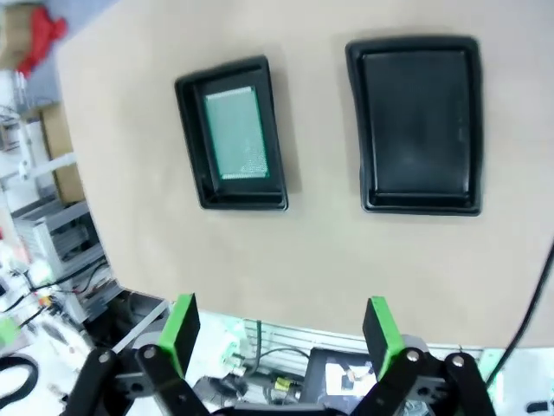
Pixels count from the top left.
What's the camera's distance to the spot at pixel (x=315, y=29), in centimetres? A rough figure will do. ~31 centimetres
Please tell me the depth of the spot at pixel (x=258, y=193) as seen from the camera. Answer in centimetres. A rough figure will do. ~43 centimetres
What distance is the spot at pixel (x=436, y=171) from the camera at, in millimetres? ~318 millimetres
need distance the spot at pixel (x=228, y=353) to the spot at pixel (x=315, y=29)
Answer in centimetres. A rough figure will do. ~77 centimetres
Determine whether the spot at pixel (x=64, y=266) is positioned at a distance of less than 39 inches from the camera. nope
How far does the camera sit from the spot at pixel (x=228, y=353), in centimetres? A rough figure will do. ~78 centimetres
